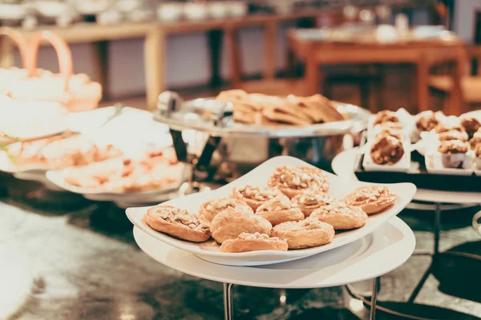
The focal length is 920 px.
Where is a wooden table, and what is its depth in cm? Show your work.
Position in the image: (382, 56)
Opposite edges: (289, 51), (462, 70)
Size in the image = √((462 - 289)² + (70 - 51)²) = 174 px
Physical size ≈ 90.3 cm
Depth = focal length · physical size / size in the image = 920 · 90.3 / 174 = 477.4 cm
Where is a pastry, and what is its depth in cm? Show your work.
Position in the image: (177, 223)
Opposite edges: (146, 213), (210, 234)
Size in the image = √((210 - 146)² + (234 - 213)²) = 67 px
Physical size ≈ 9.0 cm
Depth = focal length · physical size / size in the image = 920 · 9.0 / 67 = 123.6 cm
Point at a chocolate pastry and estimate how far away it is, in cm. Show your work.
Position in the image: (386, 150)
Opposite edges: (370, 154), (403, 146)
Size in the image = √((403 - 370)² + (154 - 146)²) = 34 px
Physical size ≈ 5.6 cm
Depth = focal length · physical size / size in the image = 920 · 5.6 / 34 = 151.5 cm
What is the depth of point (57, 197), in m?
1.76
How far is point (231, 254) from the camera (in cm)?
116.1
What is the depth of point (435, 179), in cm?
146.9
